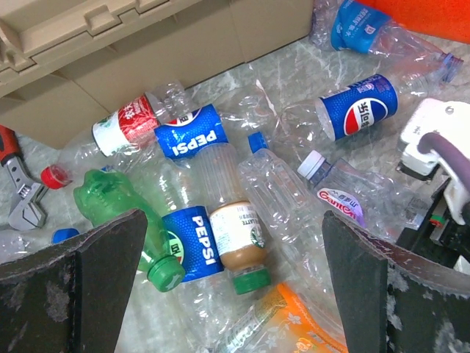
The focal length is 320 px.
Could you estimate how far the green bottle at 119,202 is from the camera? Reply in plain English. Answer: From where the picture was taken, the green bottle at 119,202 is about 32.8 centimeters away.
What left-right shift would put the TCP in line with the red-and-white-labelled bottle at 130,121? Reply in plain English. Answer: I need to move sideways to line up with the red-and-white-labelled bottle at 130,121, and the move is 13.7 centimeters left.
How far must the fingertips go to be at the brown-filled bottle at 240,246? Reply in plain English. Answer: The distance separating the brown-filled bottle at 240,246 from the fingertips is 19.1 centimeters.
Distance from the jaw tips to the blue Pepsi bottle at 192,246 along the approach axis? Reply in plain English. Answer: Measured along the approach axis, the fingertips are short of the blue Pepsi bottle at 192,246 by 7.5 centimeters.
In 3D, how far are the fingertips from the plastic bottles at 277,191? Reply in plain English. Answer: The plastic bottles at 277,191 is located 19.8 centimeters from the end effector's fingertips.
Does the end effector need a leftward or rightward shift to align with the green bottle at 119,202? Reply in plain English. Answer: The green bottle at 119,202 is positioned to the gripper's left.
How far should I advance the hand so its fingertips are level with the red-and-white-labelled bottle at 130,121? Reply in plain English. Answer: The gripper's remaining advance to be level with the red-and-white-labelled bottle at 130,121 is 21.6 centimeters.
